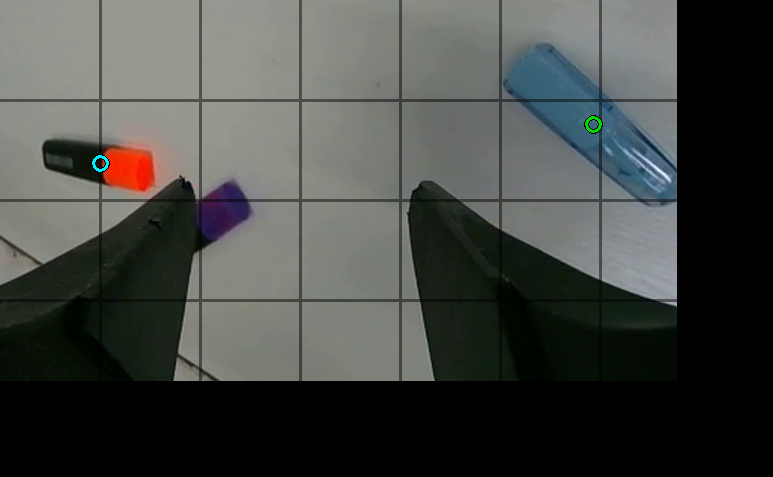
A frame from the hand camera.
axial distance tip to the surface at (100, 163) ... 15.6 cm
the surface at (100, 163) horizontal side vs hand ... left
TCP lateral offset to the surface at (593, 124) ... right: 12.0 cm
